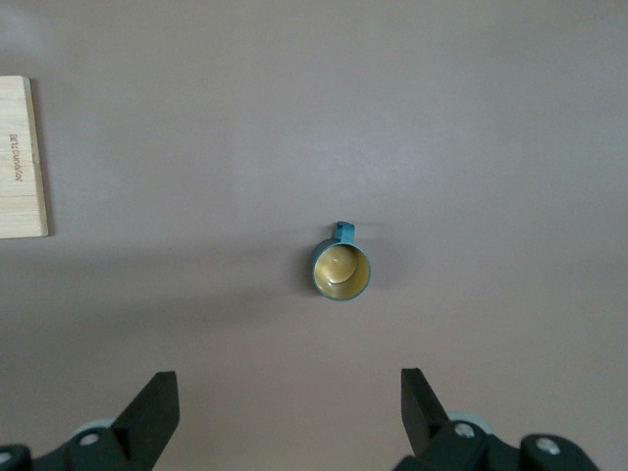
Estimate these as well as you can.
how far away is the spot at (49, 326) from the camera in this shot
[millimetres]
606
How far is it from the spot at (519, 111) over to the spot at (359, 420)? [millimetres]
576
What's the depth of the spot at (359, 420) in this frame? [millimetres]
647
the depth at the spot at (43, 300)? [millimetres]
601
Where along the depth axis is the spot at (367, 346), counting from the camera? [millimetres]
635
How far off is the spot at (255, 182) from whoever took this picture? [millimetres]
598
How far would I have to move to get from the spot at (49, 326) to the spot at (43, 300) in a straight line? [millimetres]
43
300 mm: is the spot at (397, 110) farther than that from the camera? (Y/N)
Y
